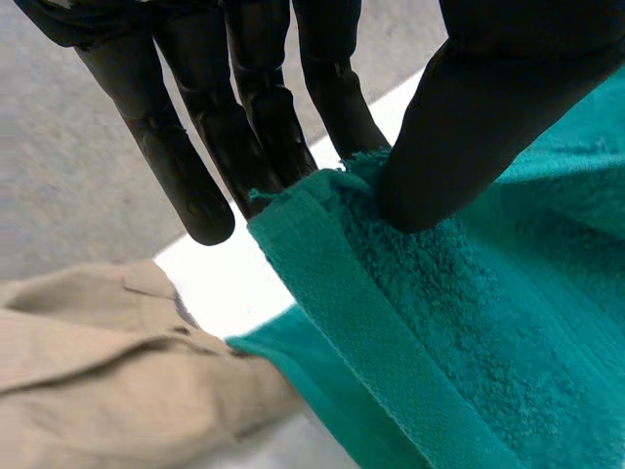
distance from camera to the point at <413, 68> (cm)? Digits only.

85.8

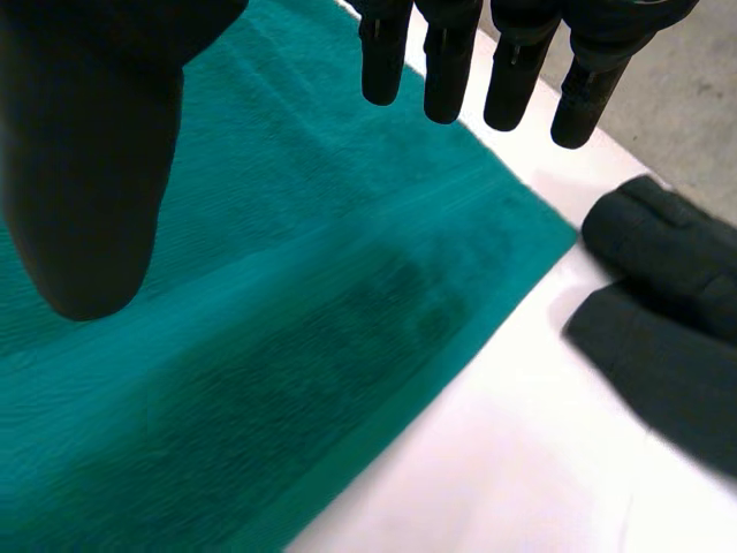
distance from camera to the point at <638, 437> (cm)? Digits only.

25.6

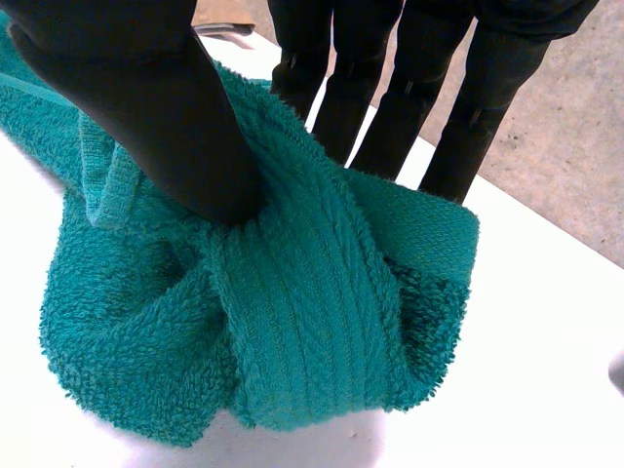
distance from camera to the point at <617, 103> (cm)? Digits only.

51.3

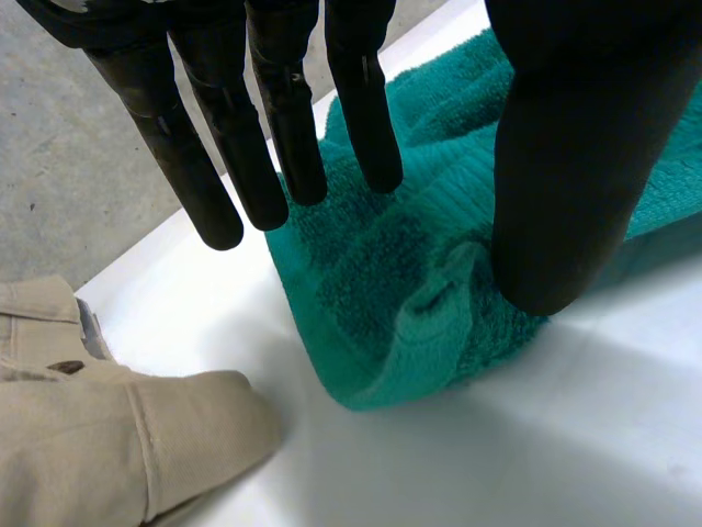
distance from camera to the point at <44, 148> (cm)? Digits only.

47.7

